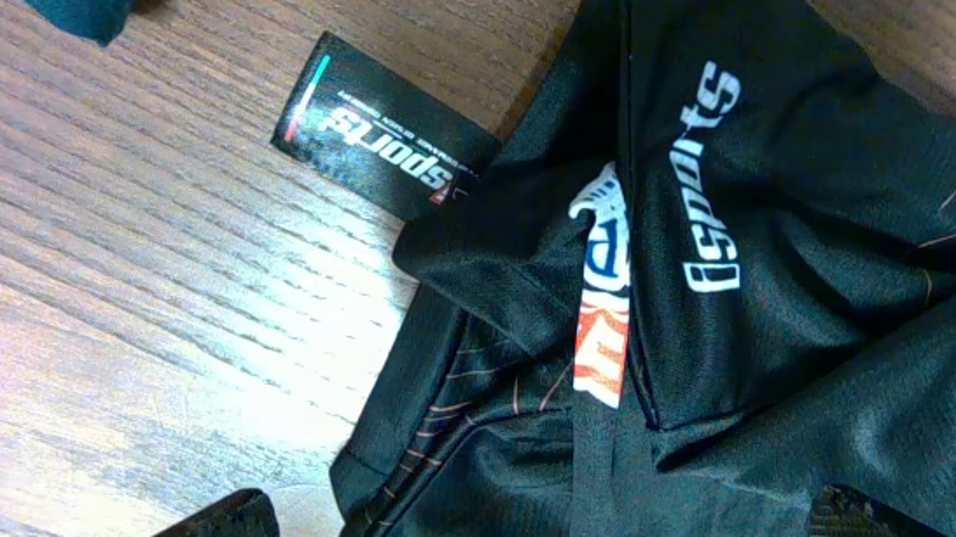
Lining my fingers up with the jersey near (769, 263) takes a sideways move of 58 mm right.
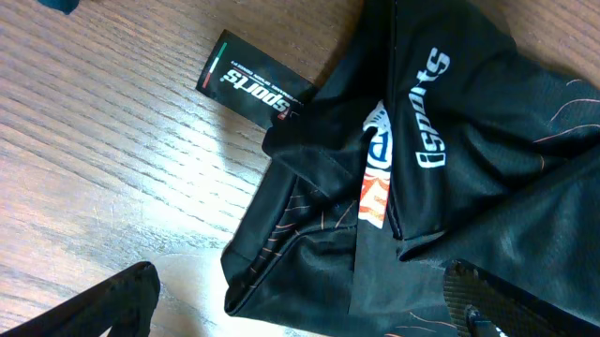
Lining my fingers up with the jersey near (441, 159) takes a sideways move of 67 mm right.
